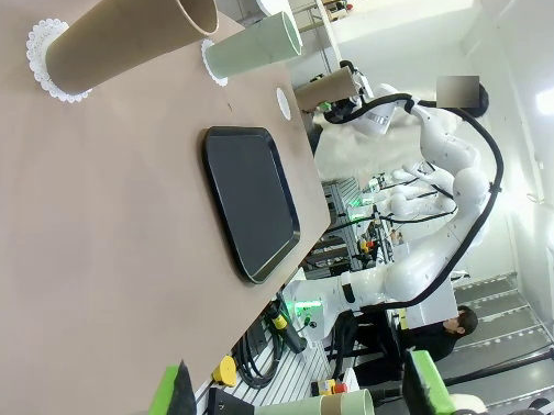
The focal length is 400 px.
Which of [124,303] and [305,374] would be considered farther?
[305,374]

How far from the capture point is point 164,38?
0.295m

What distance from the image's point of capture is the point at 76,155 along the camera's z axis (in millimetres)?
346

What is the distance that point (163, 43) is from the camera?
11.83 inches

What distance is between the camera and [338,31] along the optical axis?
4613mm

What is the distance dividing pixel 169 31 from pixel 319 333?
3.121 feet

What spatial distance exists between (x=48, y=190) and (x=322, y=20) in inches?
175.89

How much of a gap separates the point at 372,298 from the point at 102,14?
934 mm

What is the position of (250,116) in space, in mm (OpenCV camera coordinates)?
(-61, -201, 870)

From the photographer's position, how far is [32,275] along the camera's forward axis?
10.40 inches

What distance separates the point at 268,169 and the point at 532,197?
4523mm

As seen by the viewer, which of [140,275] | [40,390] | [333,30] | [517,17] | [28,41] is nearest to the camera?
[40,390]

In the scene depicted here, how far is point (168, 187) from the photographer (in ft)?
1.604

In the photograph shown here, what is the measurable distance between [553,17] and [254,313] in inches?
160.53

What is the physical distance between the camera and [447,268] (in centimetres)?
99.1

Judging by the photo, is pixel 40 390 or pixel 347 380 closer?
pixel 40 390

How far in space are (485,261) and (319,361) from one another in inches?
182.86

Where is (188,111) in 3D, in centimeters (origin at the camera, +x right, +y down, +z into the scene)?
(-13.8, -14.9, 59.9)

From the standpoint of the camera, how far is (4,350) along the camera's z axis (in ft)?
0.716

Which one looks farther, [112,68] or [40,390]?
[112,68]

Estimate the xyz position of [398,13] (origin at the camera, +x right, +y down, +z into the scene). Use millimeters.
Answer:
(1473, -2437, 4423)

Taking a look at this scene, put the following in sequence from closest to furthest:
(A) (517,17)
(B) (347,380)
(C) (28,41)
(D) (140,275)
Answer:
1. (C) (28,41)
2. (D) (140,275)
3. (B) (347,380)
4. (A) (517,17)

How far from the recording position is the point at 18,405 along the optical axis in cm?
21.0
